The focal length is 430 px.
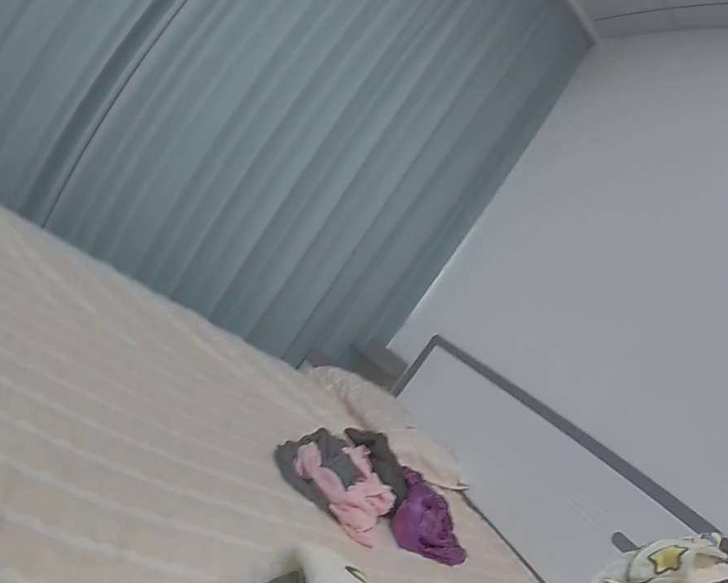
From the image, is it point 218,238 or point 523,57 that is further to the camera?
point 523,57

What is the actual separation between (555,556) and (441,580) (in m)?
0.550

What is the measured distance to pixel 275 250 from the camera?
185.6 cm

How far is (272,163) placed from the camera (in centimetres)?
175.8

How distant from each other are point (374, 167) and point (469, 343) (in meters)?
0.899

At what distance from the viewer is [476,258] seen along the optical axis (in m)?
2.157

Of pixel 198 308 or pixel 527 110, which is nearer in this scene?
pixel 198 308

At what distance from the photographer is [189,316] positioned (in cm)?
138.5

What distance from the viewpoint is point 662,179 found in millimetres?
1559

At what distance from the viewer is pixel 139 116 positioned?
1.473 metres

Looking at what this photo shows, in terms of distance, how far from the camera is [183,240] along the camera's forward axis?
166.7 centimetres

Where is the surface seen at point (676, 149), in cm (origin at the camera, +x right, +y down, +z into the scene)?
(130.3, -62.3, 157.1)

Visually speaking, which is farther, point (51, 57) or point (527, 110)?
point (527, 110)

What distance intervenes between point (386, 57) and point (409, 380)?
4.853ft

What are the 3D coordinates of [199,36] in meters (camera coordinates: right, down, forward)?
(-0.607, -1.021, 1.494)

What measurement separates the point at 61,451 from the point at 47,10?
66.55 inches

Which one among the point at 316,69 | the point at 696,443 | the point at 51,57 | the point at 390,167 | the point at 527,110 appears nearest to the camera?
the point at 696,443

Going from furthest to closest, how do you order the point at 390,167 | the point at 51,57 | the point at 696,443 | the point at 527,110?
the point at 527,110 > the point at 390,167 > the point at 51,57 > the point at 696,443

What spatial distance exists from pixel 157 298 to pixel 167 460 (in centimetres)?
89.5

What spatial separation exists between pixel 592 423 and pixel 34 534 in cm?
145.3

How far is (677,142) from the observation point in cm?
158.3

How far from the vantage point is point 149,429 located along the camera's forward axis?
0.619 metres

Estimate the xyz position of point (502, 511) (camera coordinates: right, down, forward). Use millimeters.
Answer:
(484, 719, 1285)
